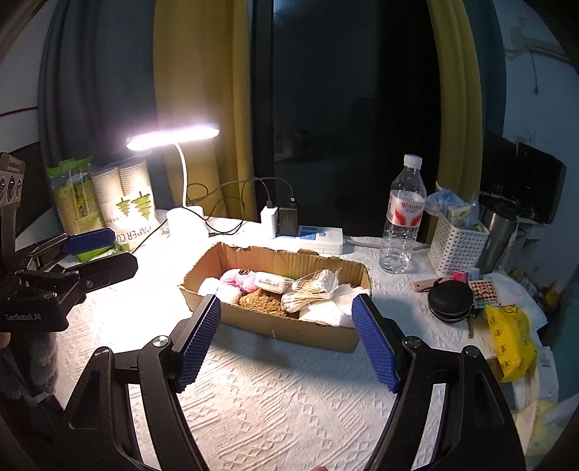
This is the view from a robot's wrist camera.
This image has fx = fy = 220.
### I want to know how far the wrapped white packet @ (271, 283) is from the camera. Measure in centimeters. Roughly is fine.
31

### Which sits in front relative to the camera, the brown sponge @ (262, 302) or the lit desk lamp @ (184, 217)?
brown sponge

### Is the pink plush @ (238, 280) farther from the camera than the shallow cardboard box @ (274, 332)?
yes

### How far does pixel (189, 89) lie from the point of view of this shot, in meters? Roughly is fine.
0.46

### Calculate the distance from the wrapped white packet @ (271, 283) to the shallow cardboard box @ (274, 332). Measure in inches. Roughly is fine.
3

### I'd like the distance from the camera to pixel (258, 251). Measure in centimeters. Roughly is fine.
37

